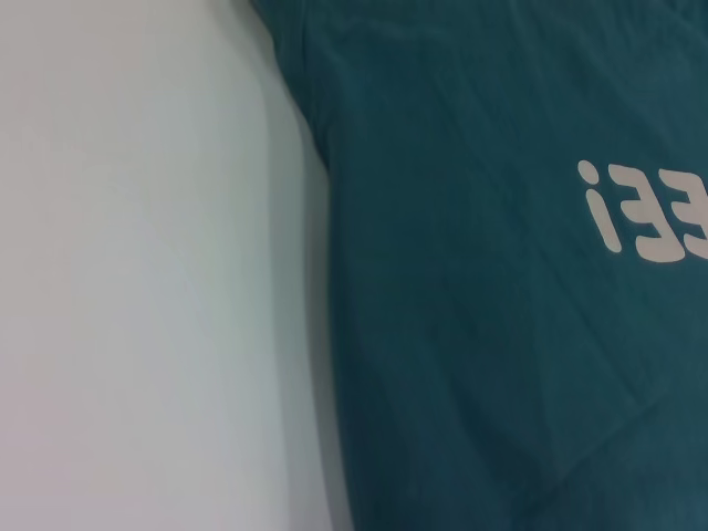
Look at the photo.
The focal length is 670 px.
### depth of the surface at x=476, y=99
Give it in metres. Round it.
0.31m

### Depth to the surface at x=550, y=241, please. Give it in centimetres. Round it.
29cm

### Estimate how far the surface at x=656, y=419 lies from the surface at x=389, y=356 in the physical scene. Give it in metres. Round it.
0.12m

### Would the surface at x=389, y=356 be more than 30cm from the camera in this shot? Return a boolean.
false

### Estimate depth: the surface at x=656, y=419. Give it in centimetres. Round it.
27cm

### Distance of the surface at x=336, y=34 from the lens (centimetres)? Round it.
29cm

